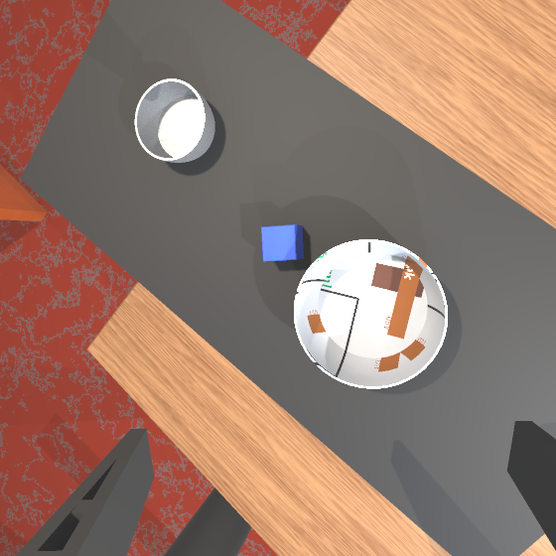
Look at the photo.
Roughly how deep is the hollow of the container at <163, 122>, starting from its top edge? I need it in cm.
3
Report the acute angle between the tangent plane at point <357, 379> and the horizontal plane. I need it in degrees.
86
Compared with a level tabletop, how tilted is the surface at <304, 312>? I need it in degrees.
81
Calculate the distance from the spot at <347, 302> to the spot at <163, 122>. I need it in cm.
23
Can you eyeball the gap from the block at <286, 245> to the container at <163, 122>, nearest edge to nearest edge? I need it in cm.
9
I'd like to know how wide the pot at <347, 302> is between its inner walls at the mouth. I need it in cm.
10
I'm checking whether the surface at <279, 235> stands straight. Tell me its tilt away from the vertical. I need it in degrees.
90
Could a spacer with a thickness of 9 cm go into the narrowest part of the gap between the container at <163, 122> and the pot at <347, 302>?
yes
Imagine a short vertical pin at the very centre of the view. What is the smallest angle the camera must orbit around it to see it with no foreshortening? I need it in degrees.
73
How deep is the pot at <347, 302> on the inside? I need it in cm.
4
